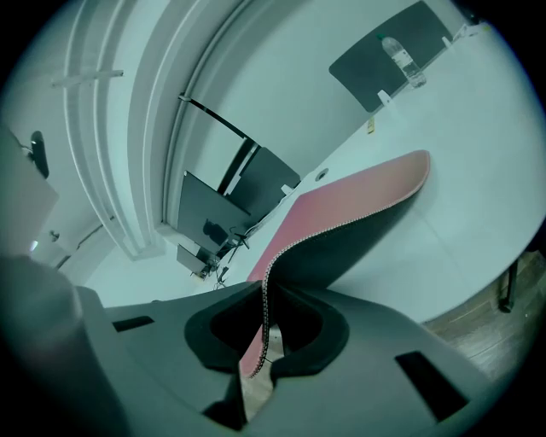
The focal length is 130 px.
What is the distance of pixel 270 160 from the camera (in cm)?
56.3

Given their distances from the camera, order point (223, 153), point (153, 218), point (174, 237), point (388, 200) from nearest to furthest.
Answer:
point (388, 200) < point (223, 153) < point (153, 218) < point (174, 237)

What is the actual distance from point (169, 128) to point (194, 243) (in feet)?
5.28

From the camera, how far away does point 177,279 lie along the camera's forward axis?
1955mm

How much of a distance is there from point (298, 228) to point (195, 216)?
616 mm

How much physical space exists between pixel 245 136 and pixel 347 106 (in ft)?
2.13

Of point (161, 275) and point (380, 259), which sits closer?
point (380, 259)

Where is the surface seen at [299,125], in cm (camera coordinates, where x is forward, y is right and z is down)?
(66.1, 16.2, -53.2)

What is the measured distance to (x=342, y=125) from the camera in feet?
1.96

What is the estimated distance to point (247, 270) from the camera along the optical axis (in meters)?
0.48

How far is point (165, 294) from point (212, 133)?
263.7cm

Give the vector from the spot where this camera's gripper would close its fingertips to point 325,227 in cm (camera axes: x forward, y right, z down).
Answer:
(16.1, 12.2, -2.9)

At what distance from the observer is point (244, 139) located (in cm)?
78.6

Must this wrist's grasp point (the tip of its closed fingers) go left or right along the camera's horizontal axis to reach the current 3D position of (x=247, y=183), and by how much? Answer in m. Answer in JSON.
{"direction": "left", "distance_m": 0.122}

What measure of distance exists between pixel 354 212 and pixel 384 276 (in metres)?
0.13

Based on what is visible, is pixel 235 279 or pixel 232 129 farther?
pixel 232 129

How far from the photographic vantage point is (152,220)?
1.40m

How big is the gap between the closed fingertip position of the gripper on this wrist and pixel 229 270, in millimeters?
681

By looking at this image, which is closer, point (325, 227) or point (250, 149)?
point (325, 227)

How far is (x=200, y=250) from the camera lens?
4.146 ft

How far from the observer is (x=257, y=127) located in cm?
72.2

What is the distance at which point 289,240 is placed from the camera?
36.9 centimetres

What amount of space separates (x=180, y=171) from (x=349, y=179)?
1376 millimetres

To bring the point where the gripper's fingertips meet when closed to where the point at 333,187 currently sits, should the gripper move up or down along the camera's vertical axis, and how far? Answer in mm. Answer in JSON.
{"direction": "up", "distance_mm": 135}

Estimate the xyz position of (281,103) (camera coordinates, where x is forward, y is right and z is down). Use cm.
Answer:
(60.3, 5.5, -64.8)

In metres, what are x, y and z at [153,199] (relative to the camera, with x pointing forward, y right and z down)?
(1.178, -1.365, -0.197)

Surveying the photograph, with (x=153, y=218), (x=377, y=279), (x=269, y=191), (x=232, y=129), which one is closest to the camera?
(x=377, y=279)
